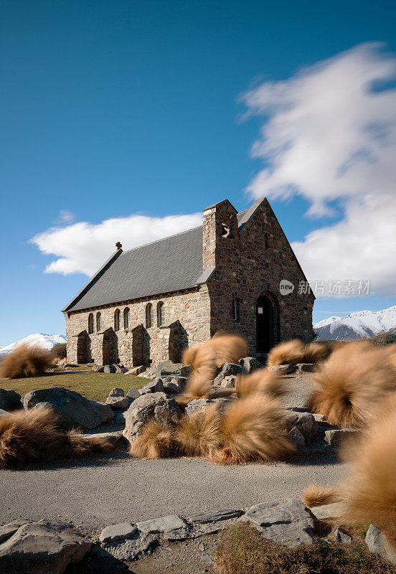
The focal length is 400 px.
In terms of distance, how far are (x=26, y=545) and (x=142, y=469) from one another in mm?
3308

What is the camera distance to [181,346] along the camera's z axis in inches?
816

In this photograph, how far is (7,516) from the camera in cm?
465

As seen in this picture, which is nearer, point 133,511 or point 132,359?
point 133,511

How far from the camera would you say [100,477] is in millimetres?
6129

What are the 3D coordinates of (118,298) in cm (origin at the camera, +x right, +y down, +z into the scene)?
(-512, 76, 2581)

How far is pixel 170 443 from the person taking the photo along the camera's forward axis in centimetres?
735

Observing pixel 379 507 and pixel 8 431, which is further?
pixel 8 431

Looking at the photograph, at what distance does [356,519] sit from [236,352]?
1177cm

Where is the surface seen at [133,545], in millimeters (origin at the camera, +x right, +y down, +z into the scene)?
(-646, 2602, 4059)

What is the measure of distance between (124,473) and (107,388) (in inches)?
311

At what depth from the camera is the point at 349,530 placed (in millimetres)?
3934

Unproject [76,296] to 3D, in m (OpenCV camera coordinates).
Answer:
(-9.73, 0.77, 32.28)

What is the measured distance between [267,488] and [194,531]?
1559mm

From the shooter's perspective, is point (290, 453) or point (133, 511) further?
point (290, 453)

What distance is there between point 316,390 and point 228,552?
6196mm

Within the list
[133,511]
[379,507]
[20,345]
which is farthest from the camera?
[20,345]

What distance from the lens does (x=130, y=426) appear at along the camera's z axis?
7.92 meters

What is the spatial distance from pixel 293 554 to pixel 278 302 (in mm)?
19519

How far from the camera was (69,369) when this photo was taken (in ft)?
82.1

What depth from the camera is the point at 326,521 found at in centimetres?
415

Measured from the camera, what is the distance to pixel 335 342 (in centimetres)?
2156

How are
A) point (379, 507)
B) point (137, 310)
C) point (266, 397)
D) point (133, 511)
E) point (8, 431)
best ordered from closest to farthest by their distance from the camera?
point (379, 507)
point (133, 511)
point (8, 431)
point (266, 397)
point (137, 310)
